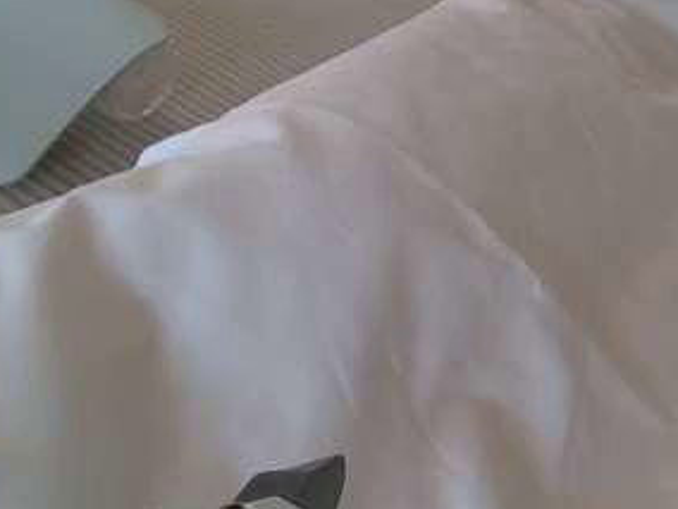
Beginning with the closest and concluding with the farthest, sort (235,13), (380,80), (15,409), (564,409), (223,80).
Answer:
(15,409), (564,409), (380,80), (223,80), (235,13)

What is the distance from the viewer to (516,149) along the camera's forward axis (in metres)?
0.365

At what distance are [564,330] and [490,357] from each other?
0.034 m

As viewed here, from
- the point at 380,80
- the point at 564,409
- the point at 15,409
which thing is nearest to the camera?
the point at 15,409

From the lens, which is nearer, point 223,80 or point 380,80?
point 380,80

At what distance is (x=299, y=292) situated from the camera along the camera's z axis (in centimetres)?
28.5

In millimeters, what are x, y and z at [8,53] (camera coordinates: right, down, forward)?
(-197, -122, 616)

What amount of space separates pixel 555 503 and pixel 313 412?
0.255 ft

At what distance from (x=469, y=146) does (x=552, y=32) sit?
149 millimetres

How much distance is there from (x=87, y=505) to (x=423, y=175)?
159 millimetres

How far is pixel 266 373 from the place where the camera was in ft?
0.875

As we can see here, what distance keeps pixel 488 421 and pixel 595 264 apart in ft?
0.300

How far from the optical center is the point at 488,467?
277 millimetres

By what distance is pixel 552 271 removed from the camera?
332 mm

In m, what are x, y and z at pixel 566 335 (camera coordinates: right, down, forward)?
(0.078, 0.028, 0.316)

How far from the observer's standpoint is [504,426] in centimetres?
28.8

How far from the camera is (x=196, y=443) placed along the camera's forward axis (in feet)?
0.811

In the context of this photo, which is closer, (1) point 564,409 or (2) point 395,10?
(1) point 564,409

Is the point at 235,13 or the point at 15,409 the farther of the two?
the point at 235,13

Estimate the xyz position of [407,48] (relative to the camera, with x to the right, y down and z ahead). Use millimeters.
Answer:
(30, -87, 402)

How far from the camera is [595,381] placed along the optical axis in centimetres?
31.0

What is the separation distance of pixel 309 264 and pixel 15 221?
3.24 inches

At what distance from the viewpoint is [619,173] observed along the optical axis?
392mm
